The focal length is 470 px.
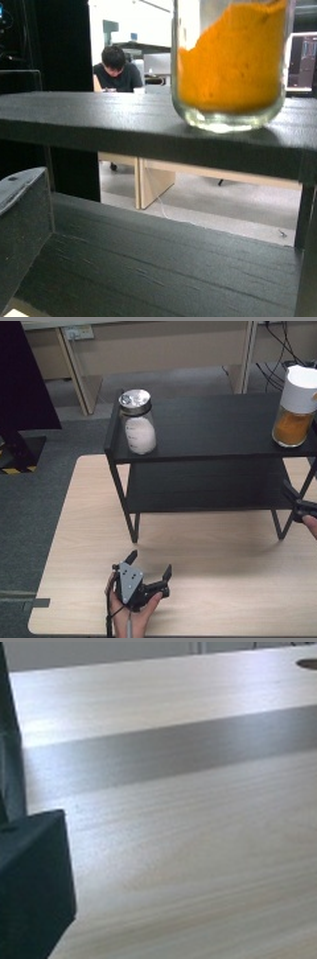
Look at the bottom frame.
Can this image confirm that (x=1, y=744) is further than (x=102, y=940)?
Yes

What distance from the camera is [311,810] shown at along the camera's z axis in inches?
11.21

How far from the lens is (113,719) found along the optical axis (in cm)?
44.0

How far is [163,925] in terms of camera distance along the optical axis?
0.21 m

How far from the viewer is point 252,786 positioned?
0.32 m

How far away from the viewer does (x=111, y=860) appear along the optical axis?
0.26m

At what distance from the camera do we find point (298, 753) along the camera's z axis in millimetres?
356

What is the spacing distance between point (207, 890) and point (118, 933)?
0.05 m

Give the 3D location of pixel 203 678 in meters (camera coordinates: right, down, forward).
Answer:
(0.052, -0.140, 0.538)

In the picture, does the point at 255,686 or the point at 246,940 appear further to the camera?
the point at 255,686

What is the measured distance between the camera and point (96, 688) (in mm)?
515

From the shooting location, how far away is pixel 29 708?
47.8 cm

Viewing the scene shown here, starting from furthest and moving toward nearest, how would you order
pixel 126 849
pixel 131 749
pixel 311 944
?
pixel 131 749
pixel 126 849
pixel 311 944

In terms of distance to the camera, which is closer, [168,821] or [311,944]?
[311,944]

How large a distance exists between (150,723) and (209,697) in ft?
0.28

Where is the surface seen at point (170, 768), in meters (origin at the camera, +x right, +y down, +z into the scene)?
(0.010, -0.023, 0.348)

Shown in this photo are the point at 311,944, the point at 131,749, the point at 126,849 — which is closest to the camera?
the point at 311,944

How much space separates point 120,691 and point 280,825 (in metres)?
0.29

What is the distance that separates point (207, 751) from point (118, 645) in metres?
1.10

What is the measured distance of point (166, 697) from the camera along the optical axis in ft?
1.58

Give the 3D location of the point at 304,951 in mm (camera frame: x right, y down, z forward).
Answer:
(60, 63, 189)

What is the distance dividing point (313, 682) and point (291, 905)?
36.6cm

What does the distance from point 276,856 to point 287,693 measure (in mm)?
281
